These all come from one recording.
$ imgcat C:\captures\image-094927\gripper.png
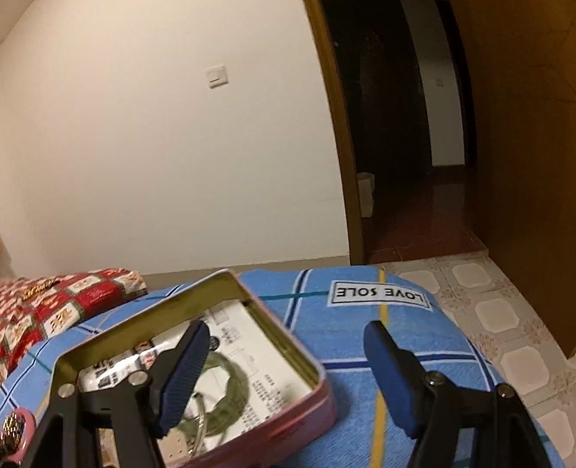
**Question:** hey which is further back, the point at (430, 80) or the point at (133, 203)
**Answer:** The point at (430, 80)

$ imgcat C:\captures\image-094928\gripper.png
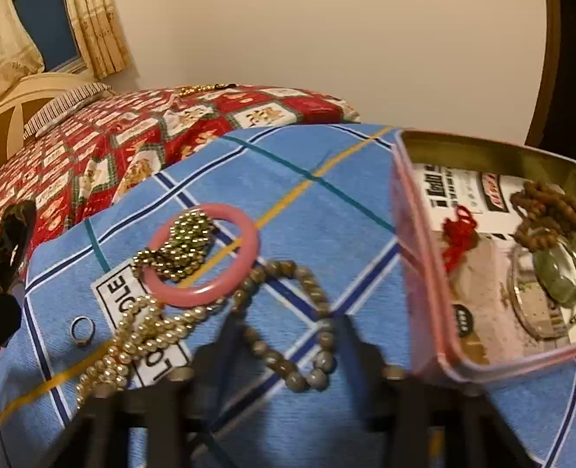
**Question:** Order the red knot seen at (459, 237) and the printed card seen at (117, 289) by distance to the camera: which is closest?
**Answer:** The red knot

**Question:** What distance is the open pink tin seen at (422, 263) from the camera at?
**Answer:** 0.10 m

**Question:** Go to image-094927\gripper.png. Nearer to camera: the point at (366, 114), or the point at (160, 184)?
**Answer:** The point at (160, 184)

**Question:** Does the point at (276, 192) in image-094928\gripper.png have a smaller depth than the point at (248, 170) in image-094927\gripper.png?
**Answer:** Yes

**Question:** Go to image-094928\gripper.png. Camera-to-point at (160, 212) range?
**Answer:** 0.19 m

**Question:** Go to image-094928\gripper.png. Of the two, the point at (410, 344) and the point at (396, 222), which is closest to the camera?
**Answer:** The point at (410, 344)

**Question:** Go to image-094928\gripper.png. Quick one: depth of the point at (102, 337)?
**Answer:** 0.13 m

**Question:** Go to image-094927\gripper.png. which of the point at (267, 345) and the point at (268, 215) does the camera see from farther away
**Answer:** The point at (268, 215)

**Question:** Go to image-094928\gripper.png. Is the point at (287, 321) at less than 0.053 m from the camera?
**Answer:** No

